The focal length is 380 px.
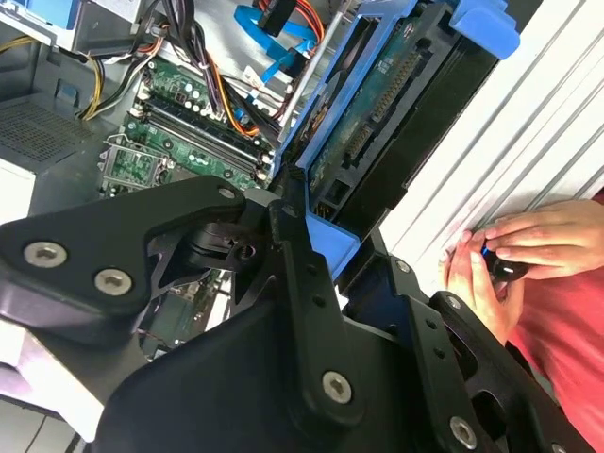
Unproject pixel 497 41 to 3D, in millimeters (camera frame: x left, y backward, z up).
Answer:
(-54, -101, 50)

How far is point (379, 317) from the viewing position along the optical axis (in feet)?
0.36

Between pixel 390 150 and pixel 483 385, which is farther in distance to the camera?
pixel 390 150

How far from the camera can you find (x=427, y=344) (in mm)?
84

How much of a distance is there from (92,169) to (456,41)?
40.7 cm

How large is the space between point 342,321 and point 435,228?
44.7 cm

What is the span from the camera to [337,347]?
0.07 metres

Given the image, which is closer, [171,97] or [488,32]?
[488,32]

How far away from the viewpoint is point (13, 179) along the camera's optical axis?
11.74 inches

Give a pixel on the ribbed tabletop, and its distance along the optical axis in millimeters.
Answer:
(528,142), 434 millimeters

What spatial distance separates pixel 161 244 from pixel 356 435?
5.9 cm

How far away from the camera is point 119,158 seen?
0.43 meters

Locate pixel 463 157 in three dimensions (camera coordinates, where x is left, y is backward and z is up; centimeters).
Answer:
(-19.5, -44.6, 8.1)

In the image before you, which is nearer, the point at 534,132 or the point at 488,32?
the point at 488,32

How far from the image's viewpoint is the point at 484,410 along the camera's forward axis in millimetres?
95

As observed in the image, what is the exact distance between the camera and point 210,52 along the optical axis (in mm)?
396

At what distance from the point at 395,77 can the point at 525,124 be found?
0.39 m

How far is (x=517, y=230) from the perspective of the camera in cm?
44.6
